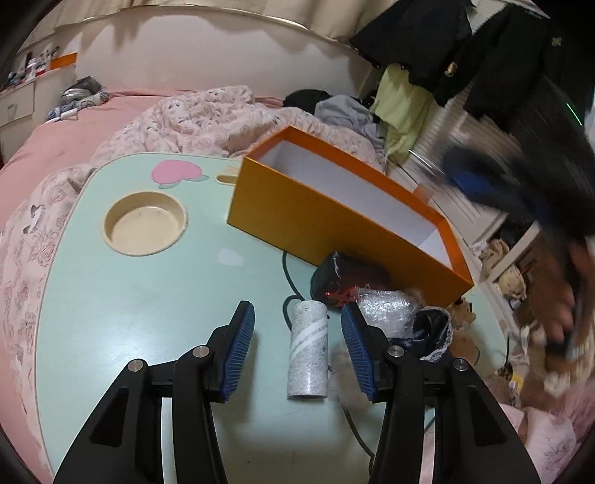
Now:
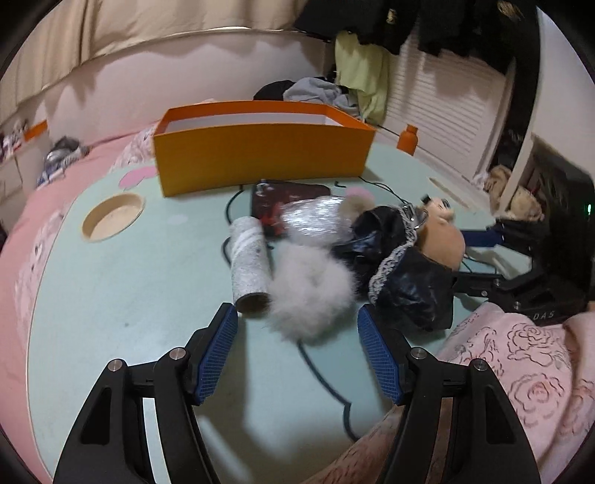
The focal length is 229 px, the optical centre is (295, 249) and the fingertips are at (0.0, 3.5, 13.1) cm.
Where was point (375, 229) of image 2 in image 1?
[423, 328]
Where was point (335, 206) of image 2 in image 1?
[409, 308]
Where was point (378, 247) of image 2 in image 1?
[423, 349]
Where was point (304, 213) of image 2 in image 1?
[380, 305]
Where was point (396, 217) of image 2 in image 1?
[444, 328]
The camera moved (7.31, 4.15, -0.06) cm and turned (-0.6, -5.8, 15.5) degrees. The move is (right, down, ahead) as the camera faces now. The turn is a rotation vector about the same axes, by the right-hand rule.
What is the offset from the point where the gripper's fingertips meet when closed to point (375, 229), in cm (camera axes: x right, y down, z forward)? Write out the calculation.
Match in image 1: (423, 328)
Lens distortion: too large to triangulate
Depth ≈ 12.7 cm
Right of the camera ≈ 4.6 cm
Down from the camera ≈ -1.2 cm
Offset = (right, down, depth) - fingertips = (4.6, -1.2, 12.7) - (0.0, 3.5, 13.1) = (4.6, -4.7, -0.4) cm
Between the fingers? no
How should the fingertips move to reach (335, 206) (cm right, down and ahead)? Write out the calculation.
Match in image 1: (409, 308)
Lens distortion: too large to triangulate
Depth ≈ 13.1 cm
Right of the camera = (x - centre x) · depth / focal length = (335 - 295) · 13.1 / 229 = 2.3 cm
Down from the camera = (y - centre y) · depth / focal length = (206 - 249) · 13.1 / 229 = -2.5 cm
Offset = (right, down, depth) - fingertips = (2.3, -2.5, 13.1) - (0.0, 3.5, 13.1) = (2.3, -6.0, 0.0) cm
Between the fingers? no
